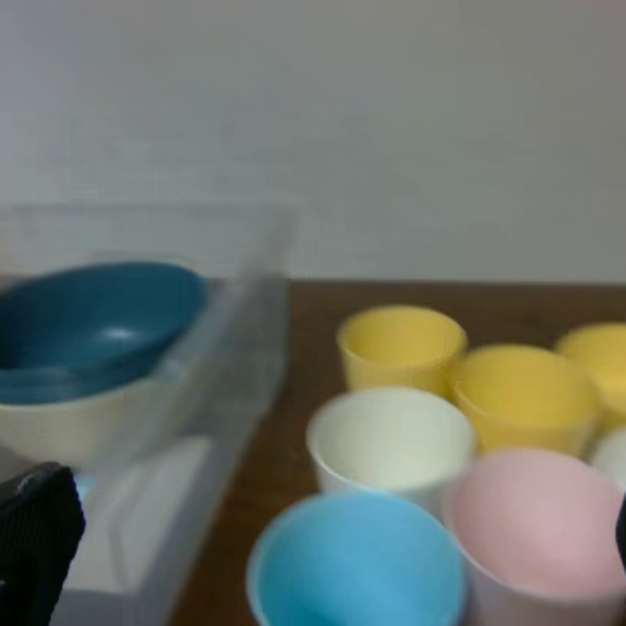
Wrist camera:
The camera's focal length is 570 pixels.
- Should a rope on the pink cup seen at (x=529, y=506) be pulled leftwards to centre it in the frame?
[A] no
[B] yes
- B
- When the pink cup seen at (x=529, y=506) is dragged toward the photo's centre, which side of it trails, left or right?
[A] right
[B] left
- A
